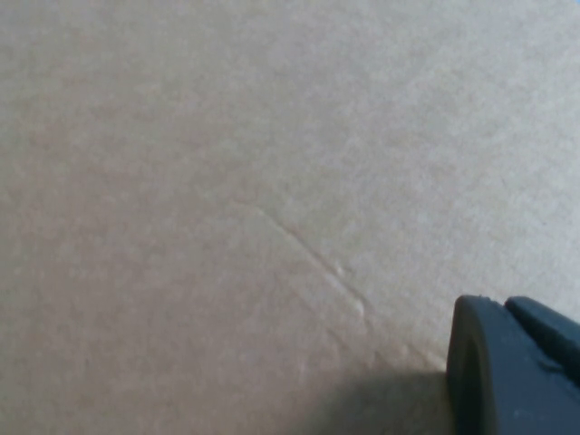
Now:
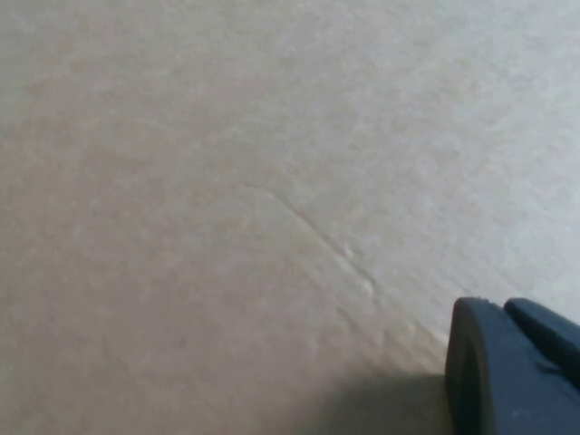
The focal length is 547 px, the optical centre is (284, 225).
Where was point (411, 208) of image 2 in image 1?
[405, 225]
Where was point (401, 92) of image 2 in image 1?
[395, 105]
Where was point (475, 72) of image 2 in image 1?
[472, 83]
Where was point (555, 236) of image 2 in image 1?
[554, 253]
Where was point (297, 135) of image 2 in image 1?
[289, 150]
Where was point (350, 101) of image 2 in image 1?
[343, 115]
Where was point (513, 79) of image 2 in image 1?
[511, 90]
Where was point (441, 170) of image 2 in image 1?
[436, 185]
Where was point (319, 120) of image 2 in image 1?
[312, 134]
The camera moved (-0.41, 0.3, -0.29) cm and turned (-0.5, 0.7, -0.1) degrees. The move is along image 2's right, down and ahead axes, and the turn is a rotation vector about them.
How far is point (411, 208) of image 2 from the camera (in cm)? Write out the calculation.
In image 1: (405, 225)
Lens distortion: small
Without the rotation = (405, 225) rotated by (0.5, -0.7, 0.1) degrees = (398, 220)
Disparity in x = 398 − 411 = -13 px
Pixels from centre = 398 − 284 = 114 px
Depth = (focal length × move right − pixels from centre × move ahead) / disparity = (547 × (-0.41) − 114 × (-0.29)) / (-13) = (-224.27 − (-33.06)) / (-13) = -191.21 / (-13) = 14.7 cm
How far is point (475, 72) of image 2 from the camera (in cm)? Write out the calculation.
In image 1: (472, 83)
Lens distortion: small
Without the rotation = (472, 83) rotated by (0.5, -0.7, 0.1) degrees = (465, 79)
Disparity in x = 465 − 475 = -10 px
Pixels from centre = 465 − 284 = 181 px
Depth = (focal length × move right − pixels from centre × move ahead) / disparity = (547 × (-0.41) − 181 × (-0.29)) / (-10) = (-224.27 − (-52.49)) / (-10) = -171.78 / (-10) = 17.2 cm
